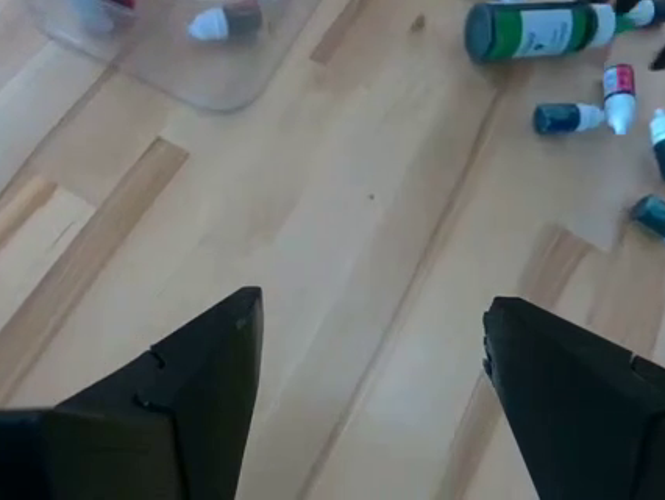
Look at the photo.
[request] Ignoring left-right and up-down, how far ahead of the fingers along the gripper's axis is the green-capped bottle?
[reply] 0.241 metres
[request] Operator question: how far should I jog the arm left/right and up/down to center on the green-capped bottle?
[reply] right: 0.111 metres, then up: 0.062 metres
